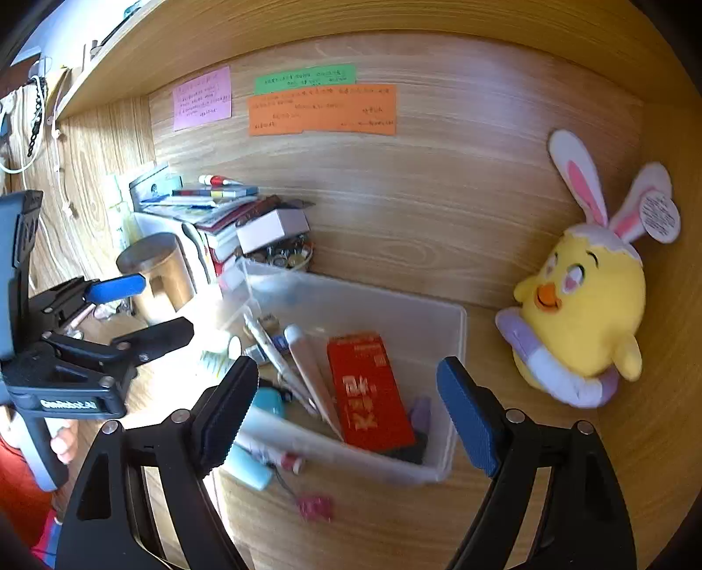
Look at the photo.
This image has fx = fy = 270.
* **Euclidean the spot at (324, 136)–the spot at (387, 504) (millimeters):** 392
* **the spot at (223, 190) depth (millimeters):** 344
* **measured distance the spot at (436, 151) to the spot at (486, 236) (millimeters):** 121
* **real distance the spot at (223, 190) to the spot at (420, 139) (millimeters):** 274
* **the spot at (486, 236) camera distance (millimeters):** 300
